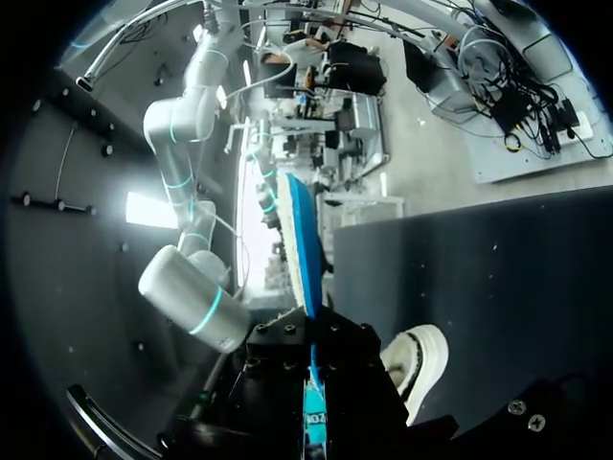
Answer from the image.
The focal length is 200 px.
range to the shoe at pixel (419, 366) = 18 cm
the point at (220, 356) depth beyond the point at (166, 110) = 340 cm
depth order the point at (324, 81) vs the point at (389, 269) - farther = the point at (324, 81)
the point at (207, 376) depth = 282 cm
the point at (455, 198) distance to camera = 92 cm
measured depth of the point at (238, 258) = 503 cm
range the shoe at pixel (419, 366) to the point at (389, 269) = 20 cm
